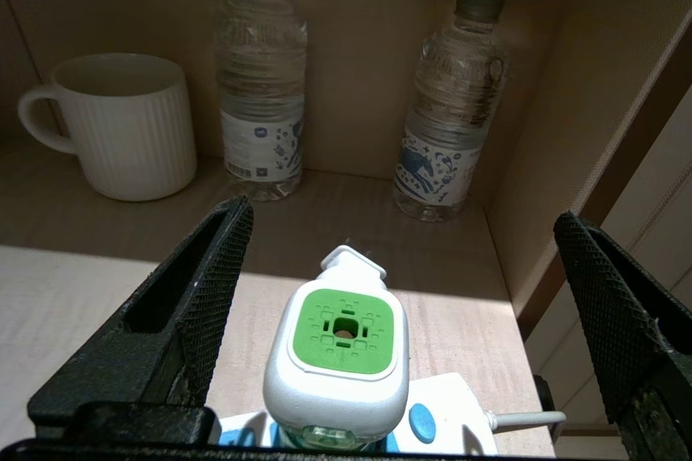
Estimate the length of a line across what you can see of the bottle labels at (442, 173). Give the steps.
Actual size ≈ 6.1 cm
Opposite edges: (399, 161), (470, 181)
Size in the image = sqrt((470 - 399)^2 + (181 - 161)^2) = 74 px
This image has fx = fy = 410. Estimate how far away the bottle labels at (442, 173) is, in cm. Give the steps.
Depth = focal length * actual size / size in the image = 410 * 6.1 / 74 = 33.8 cm
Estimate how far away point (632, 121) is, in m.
0.21
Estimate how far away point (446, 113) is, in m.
0.30
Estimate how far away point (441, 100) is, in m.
0.30
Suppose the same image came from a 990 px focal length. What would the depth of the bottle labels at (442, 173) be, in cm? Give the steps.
Depth = focal length * actual size / size in the image = 990 * 6.1 / 74 = 81.6 cm
